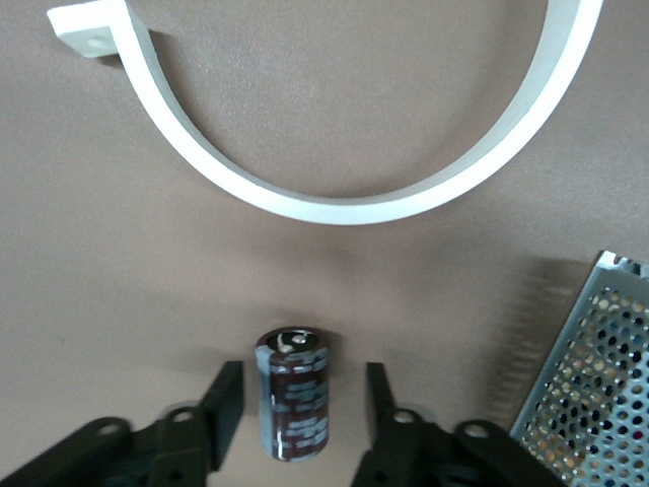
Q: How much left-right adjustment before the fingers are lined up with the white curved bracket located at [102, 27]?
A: 6.3cm to the left, more or less.
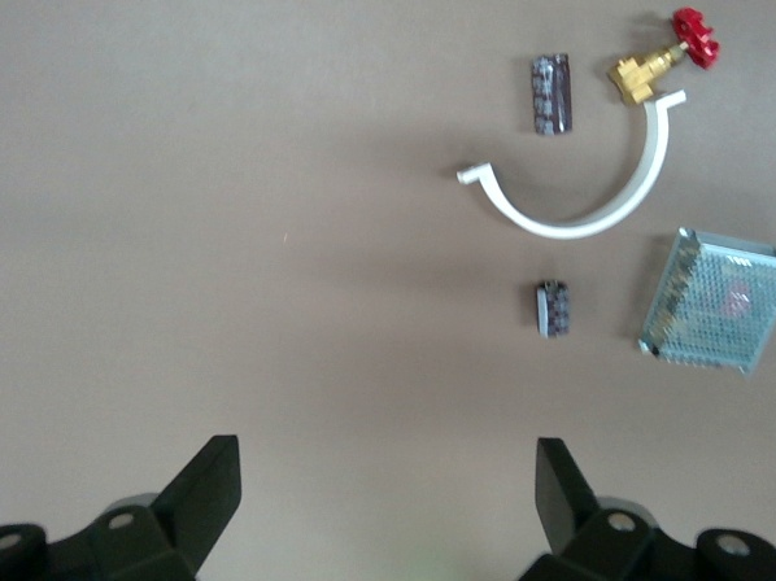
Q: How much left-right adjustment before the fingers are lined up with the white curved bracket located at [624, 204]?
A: 19.3cm to the right, more or less.
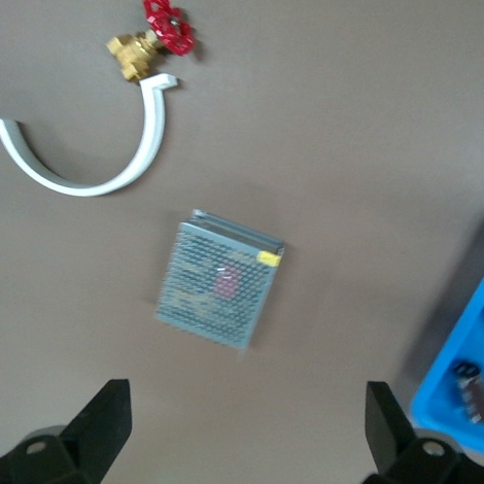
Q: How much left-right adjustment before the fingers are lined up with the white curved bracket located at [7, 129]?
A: 25.0cm to the left, more or less.
